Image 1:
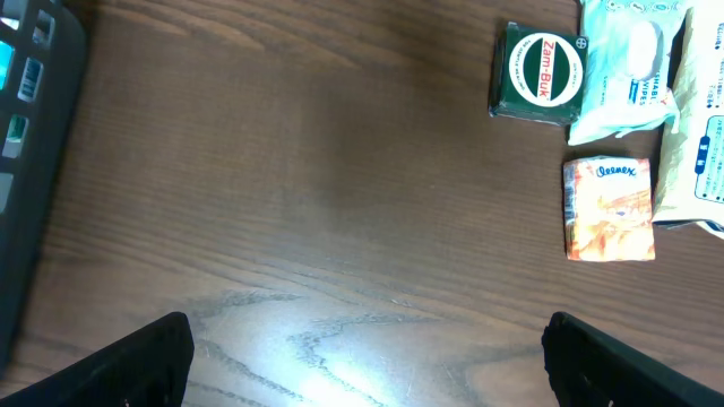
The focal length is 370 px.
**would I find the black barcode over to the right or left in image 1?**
Left

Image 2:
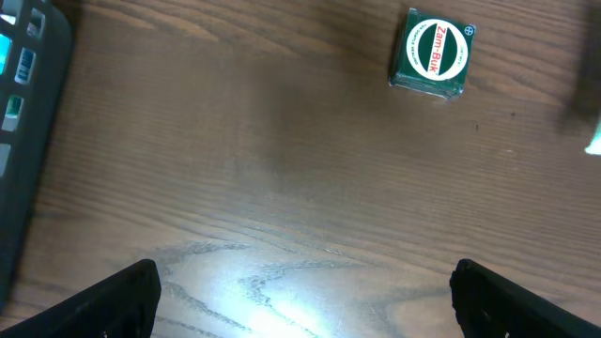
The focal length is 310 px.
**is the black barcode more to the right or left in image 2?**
Left

